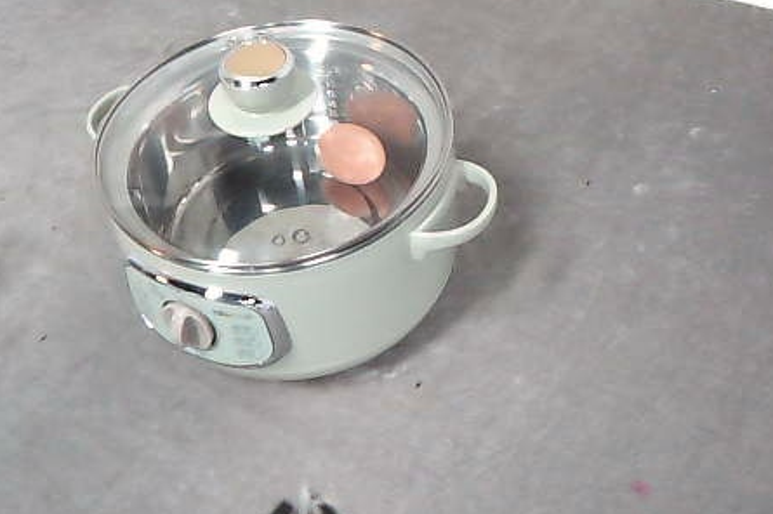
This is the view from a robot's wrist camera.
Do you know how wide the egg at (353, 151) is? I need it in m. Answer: Approx. 0.051 m.
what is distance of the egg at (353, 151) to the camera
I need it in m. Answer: Approx. 0.588 m.
